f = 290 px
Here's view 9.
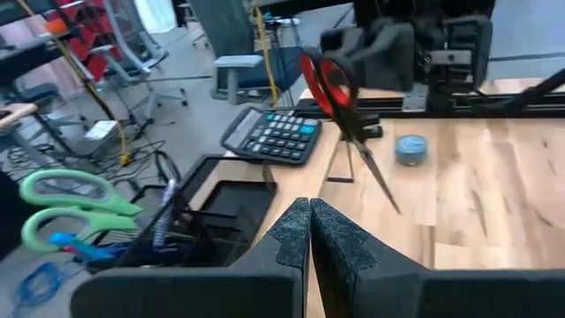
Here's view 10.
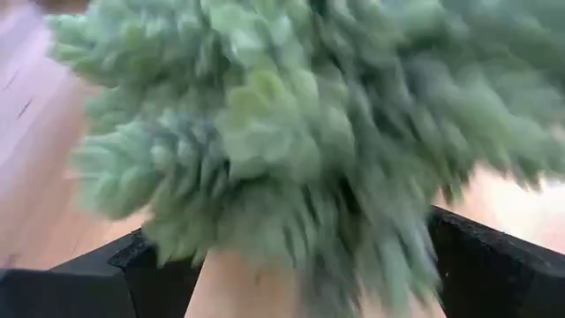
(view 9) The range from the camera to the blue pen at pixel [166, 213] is 30.5cm.
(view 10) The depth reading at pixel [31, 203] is 16.5cm.
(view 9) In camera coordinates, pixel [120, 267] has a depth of 25.4cm.
